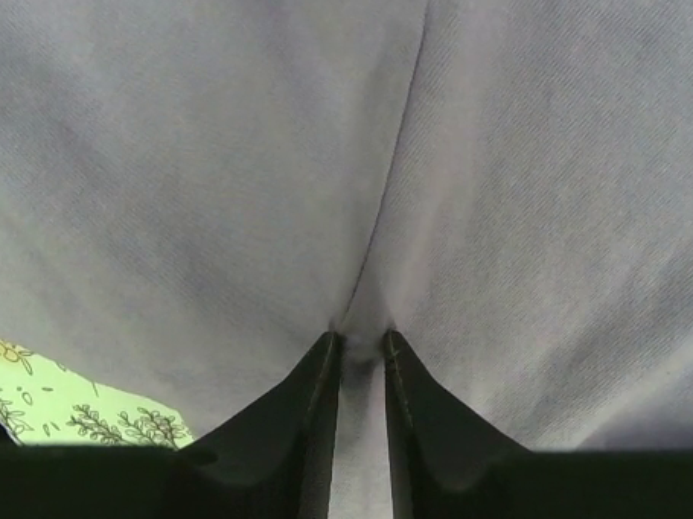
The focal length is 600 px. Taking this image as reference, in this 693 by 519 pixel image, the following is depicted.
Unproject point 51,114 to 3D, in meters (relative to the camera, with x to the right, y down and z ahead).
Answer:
(-0.064, -0.031, 0.132)

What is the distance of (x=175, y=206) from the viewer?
0.14 m

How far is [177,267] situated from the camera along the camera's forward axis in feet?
0.48

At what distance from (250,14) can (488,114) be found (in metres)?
0.05

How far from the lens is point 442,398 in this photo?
0.10m

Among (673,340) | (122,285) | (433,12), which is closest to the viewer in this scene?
(433,12)

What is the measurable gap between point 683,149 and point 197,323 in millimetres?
118

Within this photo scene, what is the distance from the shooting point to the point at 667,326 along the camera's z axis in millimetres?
128

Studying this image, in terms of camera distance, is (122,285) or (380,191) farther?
(122,285)

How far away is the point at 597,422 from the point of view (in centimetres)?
14.4

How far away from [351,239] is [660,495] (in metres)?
0.11

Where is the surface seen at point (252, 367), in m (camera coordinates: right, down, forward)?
(-0.025, 0.029, 0.160)

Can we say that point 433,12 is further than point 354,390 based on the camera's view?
No

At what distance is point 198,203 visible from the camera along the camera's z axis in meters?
0.14

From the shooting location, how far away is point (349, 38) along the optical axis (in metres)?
0.11

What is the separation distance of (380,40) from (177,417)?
12.5cm

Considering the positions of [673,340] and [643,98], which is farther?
[673,340]

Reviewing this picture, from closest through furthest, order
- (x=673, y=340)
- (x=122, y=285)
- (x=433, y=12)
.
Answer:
1. (x=433, y=12)
2. (x=673, y=340)
3. (x=122, y=285)

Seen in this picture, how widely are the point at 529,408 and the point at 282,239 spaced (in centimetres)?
7.4

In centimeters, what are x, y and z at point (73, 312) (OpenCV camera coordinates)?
(-7.3, 1.4, 16.3)

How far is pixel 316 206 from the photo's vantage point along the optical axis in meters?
0.13

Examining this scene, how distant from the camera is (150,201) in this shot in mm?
139

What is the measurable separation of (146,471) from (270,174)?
0.10 meters
